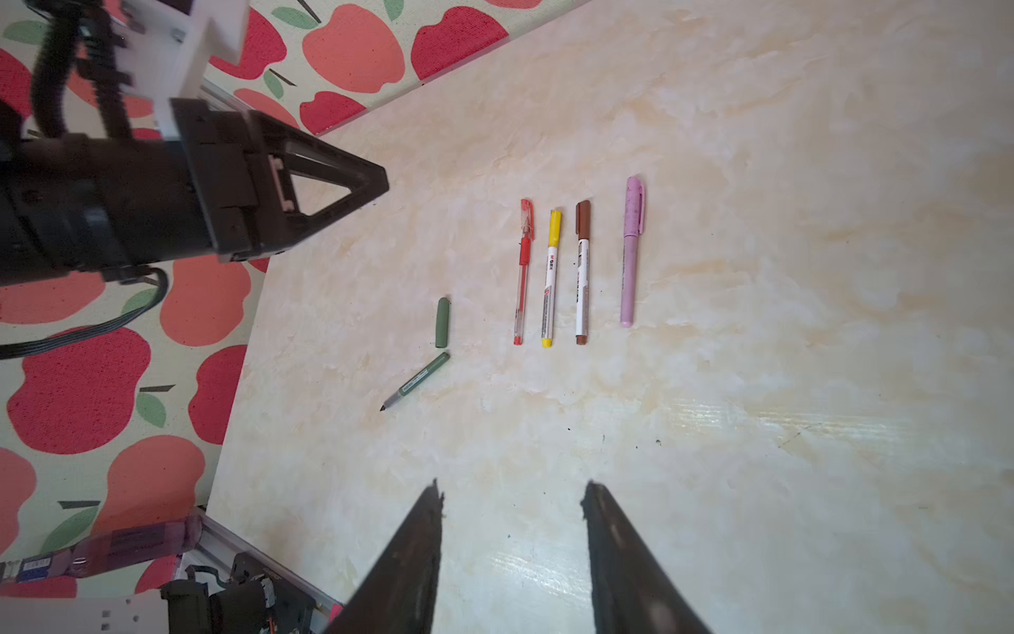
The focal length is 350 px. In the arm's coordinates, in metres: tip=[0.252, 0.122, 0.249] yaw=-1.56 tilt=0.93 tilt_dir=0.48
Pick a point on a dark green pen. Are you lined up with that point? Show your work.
Dark green pen: pixel (438, 362)
Going straight down, the gripper lands at: (660, 453)
Offset right in the image ~ -0.237 m
Offset up in the image ~ 0.092 m
Image right, in the arm's axes = (cos(yaw), sin(yaw)) = (cos(-1.56), sin(-1.56)) = (0.011, -1.000)
Image up, in the arm's axes = (-sin(yaw), cos(yaw)) = (1.000, 0.011)
Move = offset right * image right + offset up * image up = -0.237 * (0.011, -1.000) + 0.092 * (1.000, 0.011) = (0.089, 0.238) m
Target = tip + move = (0.252, 0.122) + (0.089, 0.238) = (0.341, 0.360) m
Length of the move = sqrt(0.089**2 + 0.238**2) = 0.254 m
Lined up (within 0.02 m)? 0.254 >= 0.02, so no
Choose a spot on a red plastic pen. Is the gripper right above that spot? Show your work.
Red plastic pen: pixel (526, 203)
Going straight down, the gripper lands at: (660, 453)
Offset right in the image ~ -0.112 m
Offset up in the image ~ 0.252 m
Image right, in the arm's axes = (cos(yaw), sin(yaw)) = (cos(-1.56), sin(-1.56)) = (0.011, -1.000)
Image up, in the arm's axes = (-sin(yaw), cos(yaw)) = (1.000, 0.011)
Move = offset right * image right + offset up * image up = -0.112 * (0.011, -1.000) + 0.252 * (1.000, 0.011) = (0.251, 0.115) m
Target = tip + move = (0.252, 0.122) + (0.251, 0.115) = (0.503, 0.237) m
Length of the move = sqrt(0.251**2 + 0.115**2) = 0.276 m
Lined up (within 0.02 m)? 0.276 >= 0.02, so no
